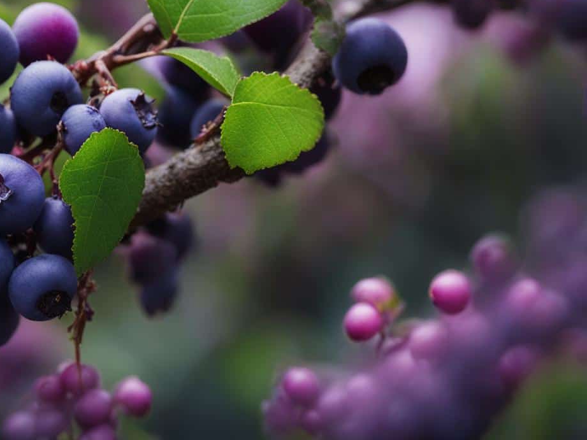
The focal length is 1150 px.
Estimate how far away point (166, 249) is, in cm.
25.3
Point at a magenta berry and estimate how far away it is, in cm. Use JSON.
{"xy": [46, 33], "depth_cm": 21.4}
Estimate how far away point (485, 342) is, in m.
0.205
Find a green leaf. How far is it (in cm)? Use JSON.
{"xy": [102, 194], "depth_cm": 19.2}
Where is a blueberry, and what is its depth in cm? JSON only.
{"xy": [3, 193], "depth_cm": 18.9}
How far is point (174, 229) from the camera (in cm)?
25.2
